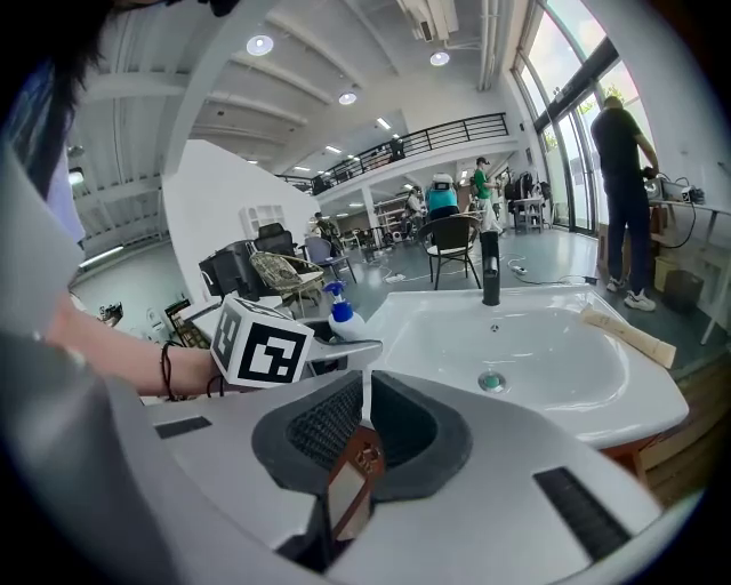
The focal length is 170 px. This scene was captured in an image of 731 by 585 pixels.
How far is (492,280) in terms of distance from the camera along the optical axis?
0.35 metres

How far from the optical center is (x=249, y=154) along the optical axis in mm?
5094

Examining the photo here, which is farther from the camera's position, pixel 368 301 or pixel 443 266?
pixel 443 266

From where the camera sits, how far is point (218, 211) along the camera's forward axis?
2.48m

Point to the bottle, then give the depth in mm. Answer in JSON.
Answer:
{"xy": [338, 315], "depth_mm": 241}

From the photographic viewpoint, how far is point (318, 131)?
514.4cm

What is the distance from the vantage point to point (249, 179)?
10.099ft

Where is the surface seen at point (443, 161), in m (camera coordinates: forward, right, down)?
(4.311, 2.278, -3.751)

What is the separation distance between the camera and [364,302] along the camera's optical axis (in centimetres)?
178.0

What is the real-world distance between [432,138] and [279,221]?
5.06m

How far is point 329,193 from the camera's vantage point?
622.4 centimetres

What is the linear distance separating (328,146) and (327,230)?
4.06 metres

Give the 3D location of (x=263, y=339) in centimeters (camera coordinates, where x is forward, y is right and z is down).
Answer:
(12.3, -8.4, 4.3)

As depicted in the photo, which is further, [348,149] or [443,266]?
[348,149]

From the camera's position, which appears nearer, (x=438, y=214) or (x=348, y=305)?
(x=348, y=305)

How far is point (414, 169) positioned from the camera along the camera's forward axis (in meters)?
4.81

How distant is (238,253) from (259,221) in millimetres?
1739

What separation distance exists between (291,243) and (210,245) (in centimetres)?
164.2
